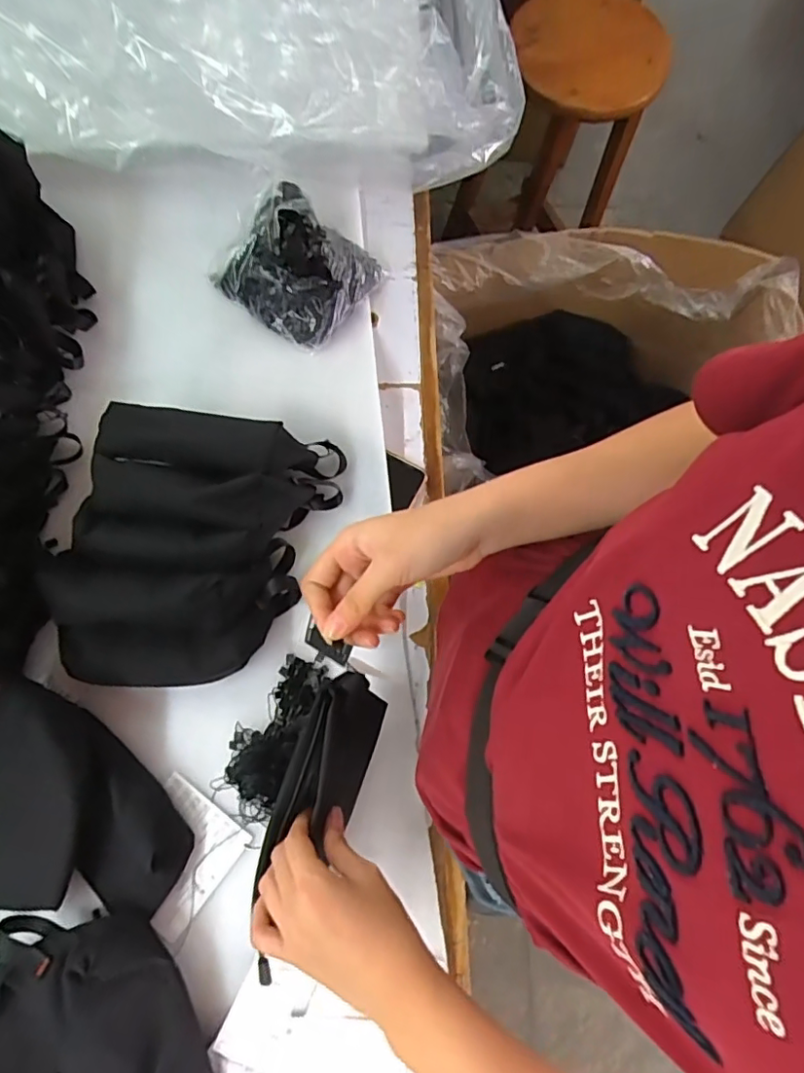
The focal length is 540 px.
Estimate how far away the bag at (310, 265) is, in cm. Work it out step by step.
Endpoints: (265, 194), (371, 293)
Actual span: about 15.0 cm
Span in the image = sqrt((371 - 265)^2 + (293 - 194)^2) = 145 px
Depth = focal length * actual span / span in the image = 540 * 15.0 / 145 = 55.9 cm
